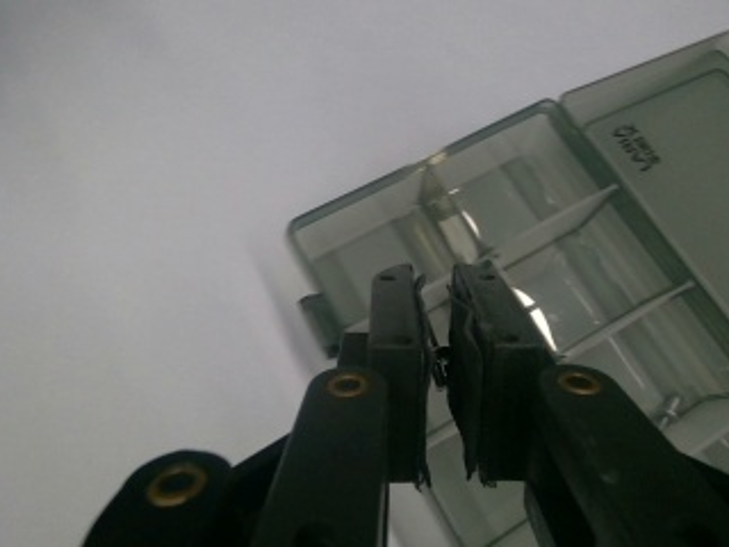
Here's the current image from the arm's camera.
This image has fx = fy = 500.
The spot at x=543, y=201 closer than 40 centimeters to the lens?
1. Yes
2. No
1.
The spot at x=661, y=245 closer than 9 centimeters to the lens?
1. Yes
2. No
2.
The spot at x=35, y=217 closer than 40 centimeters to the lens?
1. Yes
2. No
1.
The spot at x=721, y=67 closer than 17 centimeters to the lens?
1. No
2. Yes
1.
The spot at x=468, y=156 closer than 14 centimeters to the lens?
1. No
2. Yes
1.
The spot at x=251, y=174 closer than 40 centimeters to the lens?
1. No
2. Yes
2.
